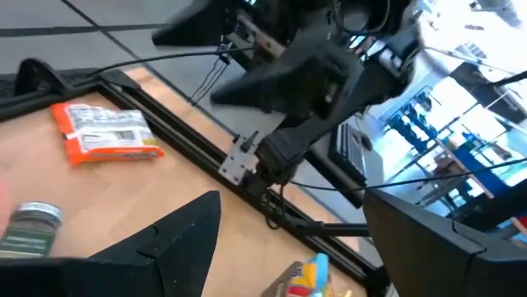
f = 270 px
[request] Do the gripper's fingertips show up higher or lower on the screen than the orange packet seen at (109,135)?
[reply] In the image, the gripper's fingertips appear lower than the orange packet seen at (109,135).
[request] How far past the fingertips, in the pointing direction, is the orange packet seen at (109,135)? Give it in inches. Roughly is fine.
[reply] It's 12 in.
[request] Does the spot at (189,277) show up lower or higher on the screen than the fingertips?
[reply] In the picture, the spot at (189,277) appears lower than the fingertips.
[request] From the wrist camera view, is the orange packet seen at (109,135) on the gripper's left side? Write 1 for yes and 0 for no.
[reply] 1
